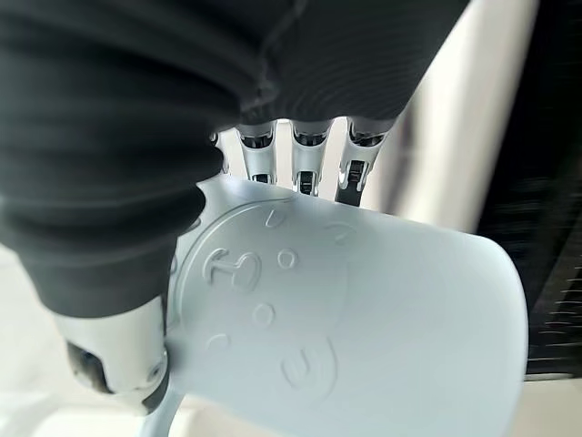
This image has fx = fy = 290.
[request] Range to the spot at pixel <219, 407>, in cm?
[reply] 9.8 cm
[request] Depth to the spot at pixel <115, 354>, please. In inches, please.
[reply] 2.8 in
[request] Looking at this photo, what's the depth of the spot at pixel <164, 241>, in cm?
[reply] 6.3 cm
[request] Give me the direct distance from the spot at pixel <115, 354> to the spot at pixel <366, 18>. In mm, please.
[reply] 94 mm
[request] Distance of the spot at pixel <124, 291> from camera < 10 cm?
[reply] Yep
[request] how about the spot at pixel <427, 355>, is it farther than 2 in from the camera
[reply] Yep
